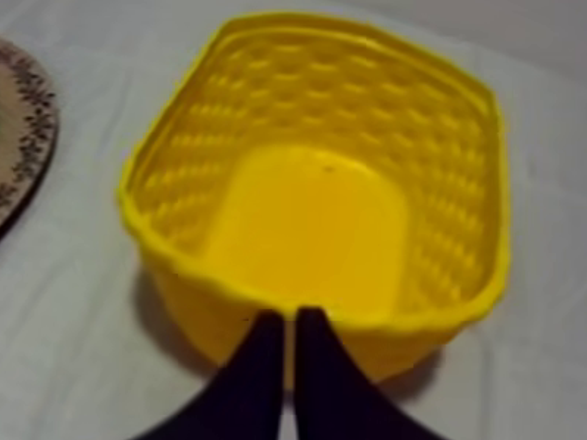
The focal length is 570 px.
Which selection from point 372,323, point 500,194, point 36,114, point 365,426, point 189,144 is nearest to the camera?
point 365,426

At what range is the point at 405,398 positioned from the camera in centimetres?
31.6

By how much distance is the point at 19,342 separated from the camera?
11.53 inches

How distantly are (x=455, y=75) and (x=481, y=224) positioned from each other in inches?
4.39

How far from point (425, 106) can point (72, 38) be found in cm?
32.3

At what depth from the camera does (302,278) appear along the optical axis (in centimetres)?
35.2

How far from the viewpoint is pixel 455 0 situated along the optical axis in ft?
1.89

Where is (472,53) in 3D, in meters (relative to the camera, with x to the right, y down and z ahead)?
(0.193, -0.180, 0.580)

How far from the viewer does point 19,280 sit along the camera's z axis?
0.32 metres

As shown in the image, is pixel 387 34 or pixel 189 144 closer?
pixel 189 144

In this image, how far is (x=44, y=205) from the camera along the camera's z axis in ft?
1.17

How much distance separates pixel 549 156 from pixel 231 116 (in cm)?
29.9

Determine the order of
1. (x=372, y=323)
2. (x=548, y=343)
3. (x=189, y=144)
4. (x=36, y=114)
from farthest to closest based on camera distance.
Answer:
1. (x=36, y=114)
2. (x=548, y=343)
3. (x=189, y=144)
4. (x=372, y=323)

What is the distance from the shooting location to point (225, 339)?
254mm

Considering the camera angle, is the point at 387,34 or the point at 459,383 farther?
the point at 387,34

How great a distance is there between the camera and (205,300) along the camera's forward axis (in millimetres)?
229

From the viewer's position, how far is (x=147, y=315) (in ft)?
1.05

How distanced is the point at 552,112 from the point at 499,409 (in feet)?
1.14

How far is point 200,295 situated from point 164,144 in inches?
3.70

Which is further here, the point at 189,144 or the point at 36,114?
the point at 36,114

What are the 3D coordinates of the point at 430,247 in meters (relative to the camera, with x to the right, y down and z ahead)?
(0.087, 0.018, 0.356)

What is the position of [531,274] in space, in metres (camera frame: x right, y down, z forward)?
(0.174, 0.040, 0.391)

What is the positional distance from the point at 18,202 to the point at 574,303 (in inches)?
15.46
